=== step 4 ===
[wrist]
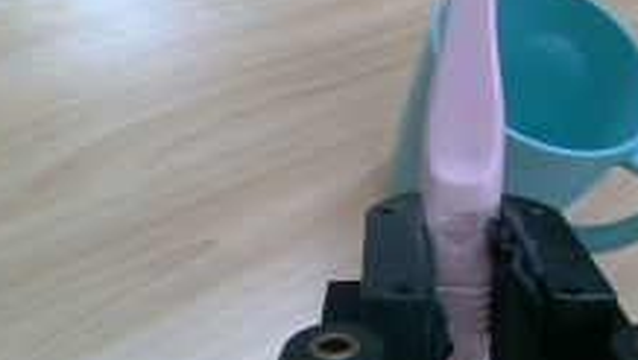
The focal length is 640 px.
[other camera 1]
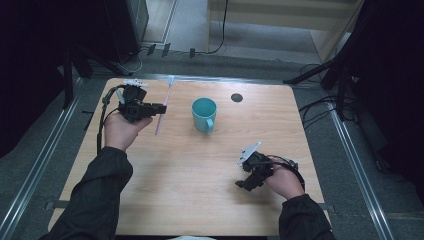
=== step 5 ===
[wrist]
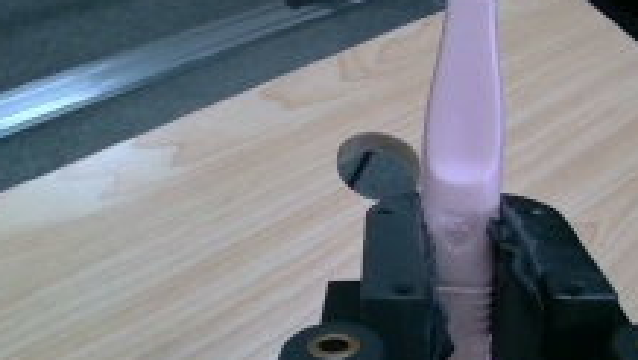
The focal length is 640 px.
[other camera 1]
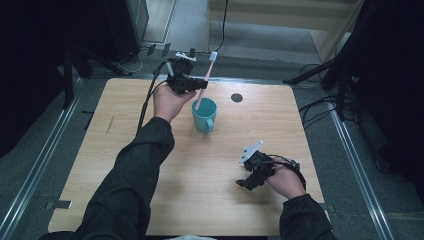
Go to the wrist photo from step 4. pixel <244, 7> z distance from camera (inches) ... 14
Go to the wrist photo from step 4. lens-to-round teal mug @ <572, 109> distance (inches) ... 10
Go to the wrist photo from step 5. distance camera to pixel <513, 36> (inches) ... 18
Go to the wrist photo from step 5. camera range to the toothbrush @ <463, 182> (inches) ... 4
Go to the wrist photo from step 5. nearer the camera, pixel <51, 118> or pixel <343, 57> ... pixel <343, 57>
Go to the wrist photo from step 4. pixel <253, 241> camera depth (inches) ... 11
